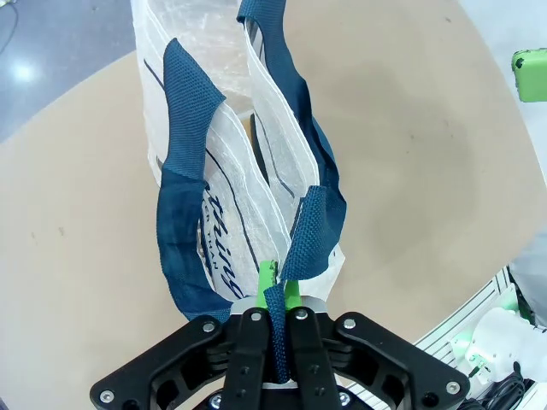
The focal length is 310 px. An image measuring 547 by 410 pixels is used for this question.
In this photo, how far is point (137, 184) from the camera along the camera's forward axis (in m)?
0.39

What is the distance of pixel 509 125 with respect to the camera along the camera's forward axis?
449 mm

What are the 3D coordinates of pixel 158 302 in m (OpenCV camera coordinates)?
(-0.153, 0.126, 0.384)

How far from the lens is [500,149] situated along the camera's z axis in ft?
1.46

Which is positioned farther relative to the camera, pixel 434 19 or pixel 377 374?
pixel 434 19

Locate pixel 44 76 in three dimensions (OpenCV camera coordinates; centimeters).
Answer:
(-120.8, -70.0, 120.5)

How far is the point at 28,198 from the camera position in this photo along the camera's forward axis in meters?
0.37

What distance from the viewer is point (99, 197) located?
14.92 inches

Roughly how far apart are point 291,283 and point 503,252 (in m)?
0.52

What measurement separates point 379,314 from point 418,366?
0.37 metres

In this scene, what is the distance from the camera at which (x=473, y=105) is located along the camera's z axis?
17.28 inches

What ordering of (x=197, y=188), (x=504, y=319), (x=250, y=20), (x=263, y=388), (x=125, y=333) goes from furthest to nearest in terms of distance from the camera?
(x=504, y=319) → (x=125, y=333) → (x=197, y=188) → (x=250, y=20) → (x=263, y=388)

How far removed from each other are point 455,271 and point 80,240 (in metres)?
0.56

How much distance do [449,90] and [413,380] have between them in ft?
1.66

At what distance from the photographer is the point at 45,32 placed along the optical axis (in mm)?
1204

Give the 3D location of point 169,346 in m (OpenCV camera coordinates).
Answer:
(-0.034, 0.046, 0.093)

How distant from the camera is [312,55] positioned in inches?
16.14

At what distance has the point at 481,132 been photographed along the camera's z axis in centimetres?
43.9

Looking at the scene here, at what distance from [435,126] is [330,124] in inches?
6.96

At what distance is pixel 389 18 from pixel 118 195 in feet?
1.66

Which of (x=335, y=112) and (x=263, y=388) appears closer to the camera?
(x=263, y=388)

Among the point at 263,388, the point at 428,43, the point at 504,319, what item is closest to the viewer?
the point at 263,388

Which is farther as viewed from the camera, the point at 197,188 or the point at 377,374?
the point at 197,188
